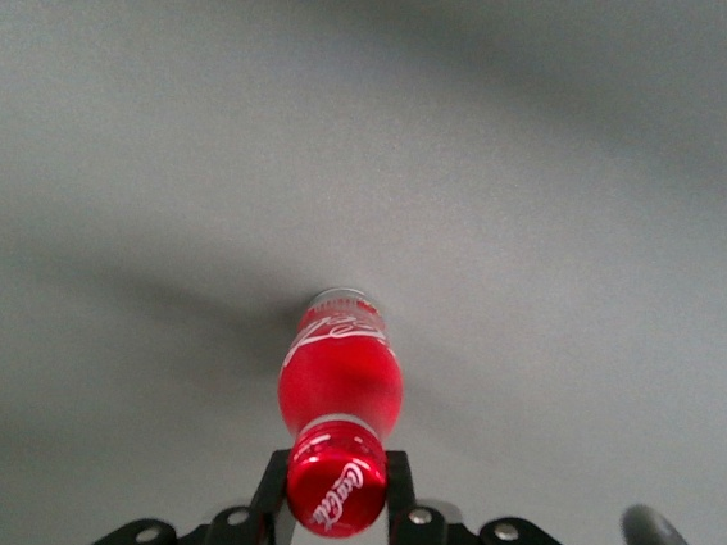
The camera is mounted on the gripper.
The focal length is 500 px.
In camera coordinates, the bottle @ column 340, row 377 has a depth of 17.0 cm.
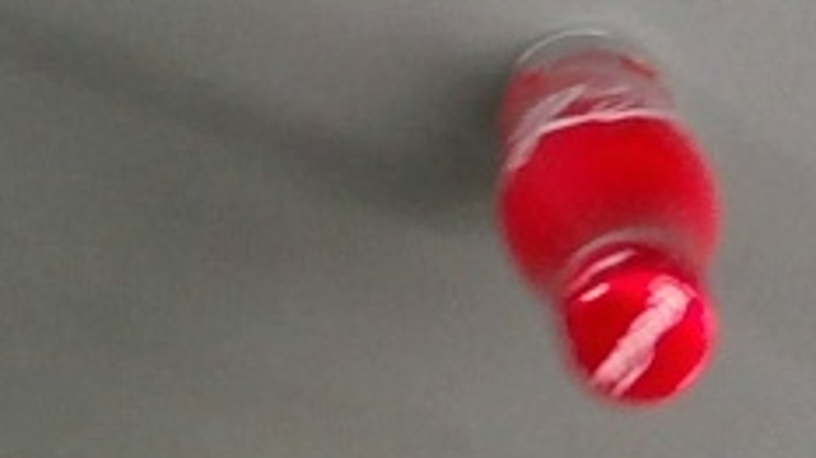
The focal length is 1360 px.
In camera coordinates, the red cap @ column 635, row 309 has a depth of 23.5 cm.
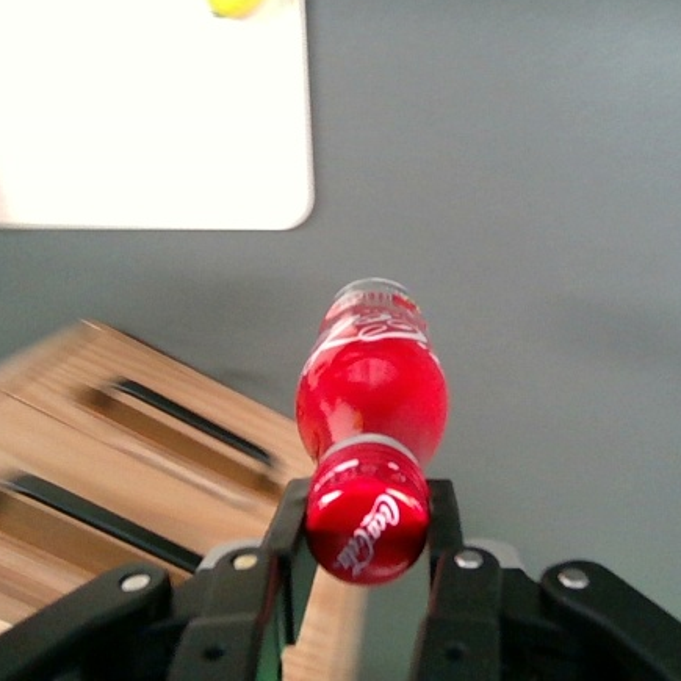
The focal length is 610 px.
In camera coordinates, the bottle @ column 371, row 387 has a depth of 17.5 cm.
